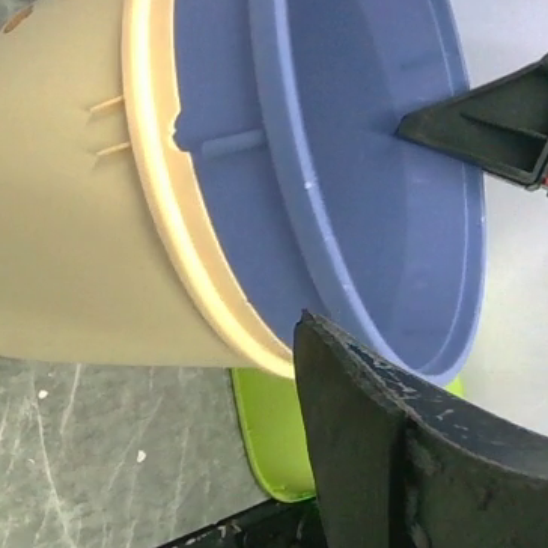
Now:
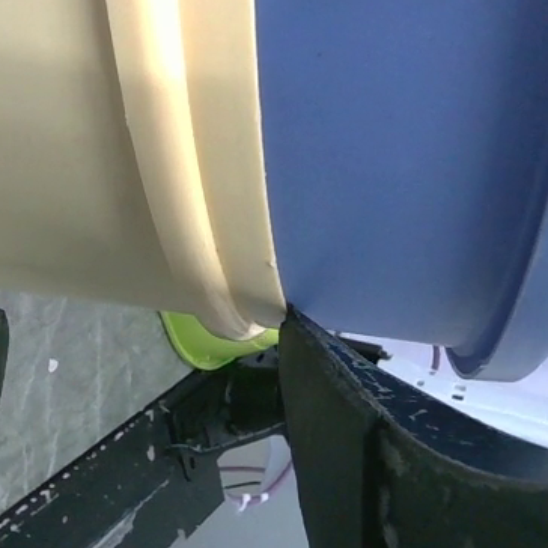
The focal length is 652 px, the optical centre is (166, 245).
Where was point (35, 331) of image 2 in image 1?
[131, 421]
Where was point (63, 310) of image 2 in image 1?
[158, 409]
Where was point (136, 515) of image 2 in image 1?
out of view
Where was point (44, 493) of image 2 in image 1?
out of view
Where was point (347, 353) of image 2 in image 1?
on the gripper
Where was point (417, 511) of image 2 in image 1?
on the gripper
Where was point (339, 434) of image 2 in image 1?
on the gripper
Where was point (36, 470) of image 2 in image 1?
out of view
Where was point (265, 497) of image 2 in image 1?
out of view
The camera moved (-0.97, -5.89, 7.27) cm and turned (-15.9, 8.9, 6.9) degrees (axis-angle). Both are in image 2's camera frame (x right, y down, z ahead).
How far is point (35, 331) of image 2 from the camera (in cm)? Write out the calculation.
Match in image 1: (131, 421)
Lens distortion: small
Corrected for the turn = (131, 421) rotated by (15.9, -8.9, -6.9) degrees = (41, 246)
Parallax in y = 246 - 331 = -85 px
Pixels from centre = 246 - 245 = 1 px
Depth = (focal length * move down - pixels from centre * move ahead) / parallax = (652 * (-5.89) - 1 * 7.27) / (-85) = (-3840.28 - 7.27) / (-85) = -3847.55 / (-85) = 45.3 cm
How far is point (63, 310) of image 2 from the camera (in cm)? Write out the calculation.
Match in image 1: (158, 409)
Lens distortion: small
Corrected for the turn = (158, 409) rotated by (15.9, -8.9, -6.9) degrees = (66, 232)
Parallax in y = 232 - 310 = -78 px
Pixels from centre = 232 - 245 = -13 px
Depth = (focal length * move down - pixels from centre * move ahead) / parallax = (652 * (-5.89) - (-13) * 7.27) / (-78) = (-3840.28 - (-94.51)) / (-78) = -3745.77 / (-78) = 48.0 cm
